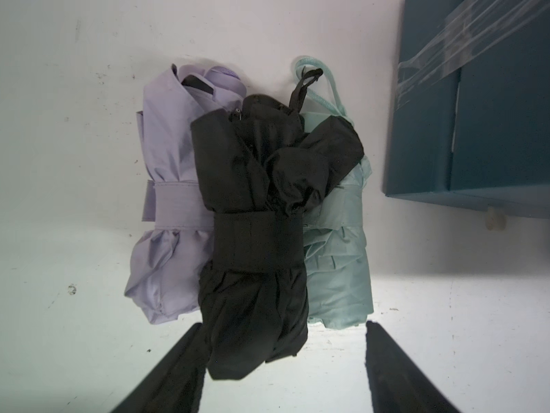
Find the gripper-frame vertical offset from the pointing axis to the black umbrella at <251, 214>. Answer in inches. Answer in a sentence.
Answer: The up/down move of the end effector in its own frame that lines it up with the black umbrella at <251, 214> is 1.0 in up.
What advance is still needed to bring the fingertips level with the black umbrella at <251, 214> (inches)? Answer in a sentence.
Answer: The fingertips would come level with the black umbrella at <251, 214> after a forward move of 2.0 in.
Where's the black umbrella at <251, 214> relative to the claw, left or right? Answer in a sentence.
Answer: To reach the black umbrella at <251, 214>, the hand has to go left.
